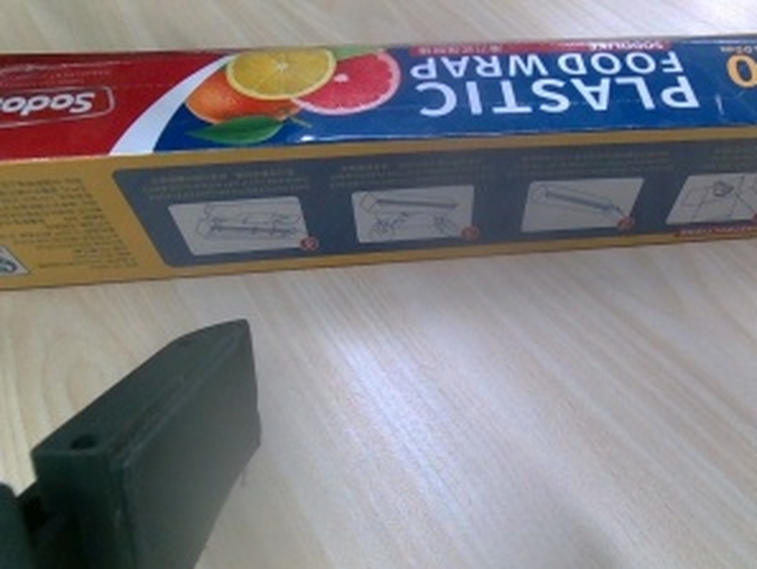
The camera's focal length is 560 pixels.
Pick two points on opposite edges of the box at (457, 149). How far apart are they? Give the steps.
Physical size: about 6.5 cm
Edge pixels: (452, 48), (464, 254)
Apparent size = sqrt((464 - 452)^2 + (254 - 48)^2) = 206 px
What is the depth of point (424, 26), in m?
0.285
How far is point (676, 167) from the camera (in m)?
0.172
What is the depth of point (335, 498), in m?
0.145
